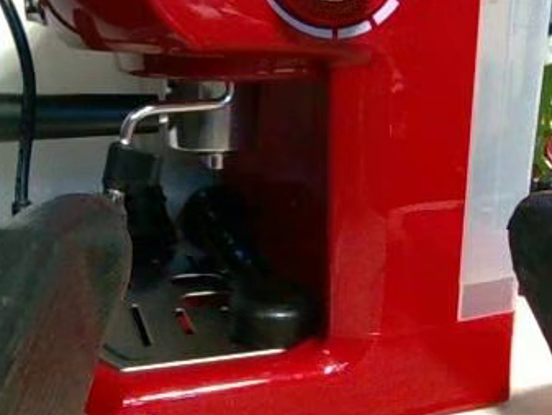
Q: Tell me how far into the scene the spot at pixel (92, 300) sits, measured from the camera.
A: Close to 8.5 centimetres.
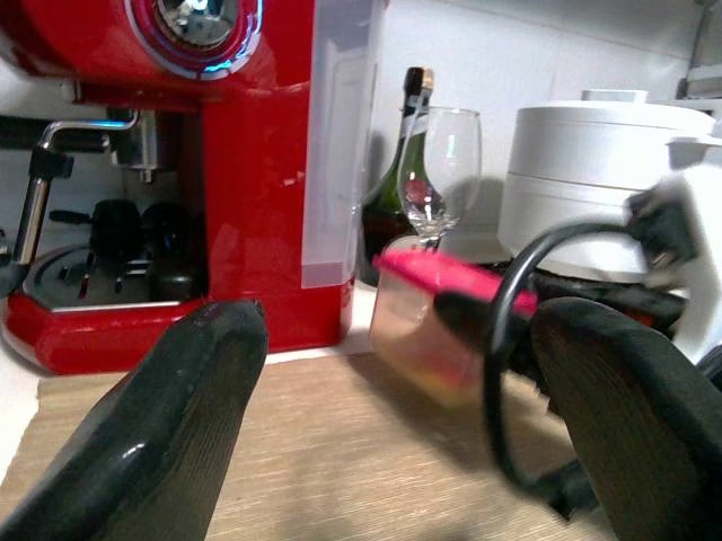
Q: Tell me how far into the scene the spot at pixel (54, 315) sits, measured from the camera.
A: Close to 28.5 centimetres.
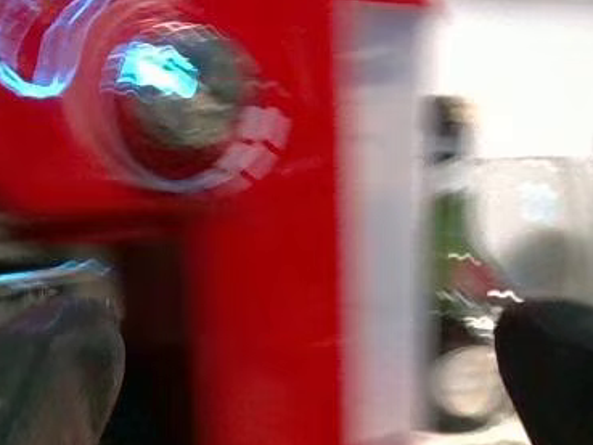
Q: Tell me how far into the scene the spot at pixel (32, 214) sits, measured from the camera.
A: Close to 22.9 centimetres.
